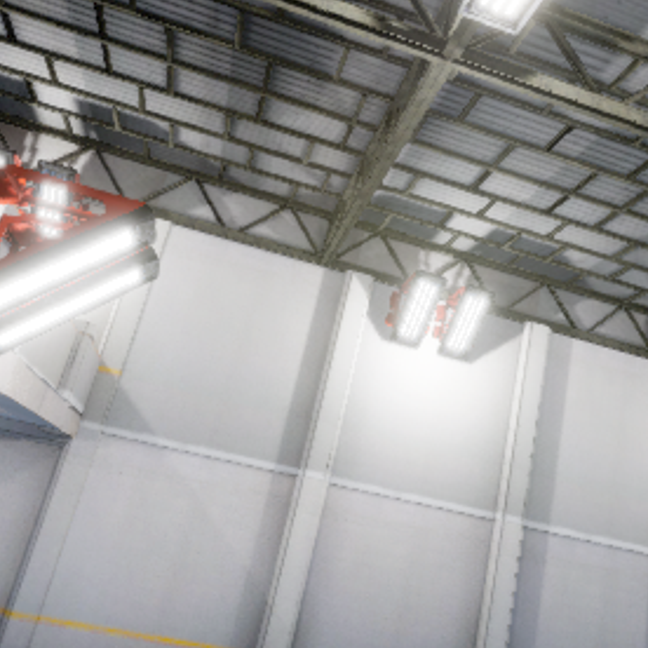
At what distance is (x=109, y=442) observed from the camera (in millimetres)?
13646

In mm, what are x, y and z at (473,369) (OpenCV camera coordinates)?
(3096, 890, 15036)

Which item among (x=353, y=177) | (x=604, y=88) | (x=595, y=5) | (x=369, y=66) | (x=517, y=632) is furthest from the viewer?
(x=517, y=632)

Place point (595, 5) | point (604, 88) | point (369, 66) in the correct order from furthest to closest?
point (369, 66) > point (604, 88) > point (595, 5)

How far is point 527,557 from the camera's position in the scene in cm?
1440

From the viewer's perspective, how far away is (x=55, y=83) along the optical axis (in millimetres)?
12801

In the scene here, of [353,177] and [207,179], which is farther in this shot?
[207,179]

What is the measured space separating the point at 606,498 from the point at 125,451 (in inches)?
366

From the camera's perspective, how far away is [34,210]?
1371 centimetres

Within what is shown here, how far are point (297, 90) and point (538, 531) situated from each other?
9.46m

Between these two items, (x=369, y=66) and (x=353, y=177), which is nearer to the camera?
(x=369, y=66)

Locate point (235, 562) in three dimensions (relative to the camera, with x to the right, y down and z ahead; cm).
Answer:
(-140, 404, 1356)

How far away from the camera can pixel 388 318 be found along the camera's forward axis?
1497cm

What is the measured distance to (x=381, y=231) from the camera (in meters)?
15.3

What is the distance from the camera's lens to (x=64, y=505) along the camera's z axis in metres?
13.3

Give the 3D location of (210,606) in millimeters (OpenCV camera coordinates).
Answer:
(-1789, 4688, 13349)

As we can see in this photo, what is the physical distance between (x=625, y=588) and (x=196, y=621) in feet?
26.7

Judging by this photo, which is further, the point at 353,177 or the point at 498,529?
the point at 498,529

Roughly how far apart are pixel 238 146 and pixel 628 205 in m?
6.86

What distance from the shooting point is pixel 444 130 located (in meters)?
11.2

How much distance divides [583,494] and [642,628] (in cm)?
273

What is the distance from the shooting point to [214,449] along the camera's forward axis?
45.6ft

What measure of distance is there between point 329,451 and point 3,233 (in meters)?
8.57
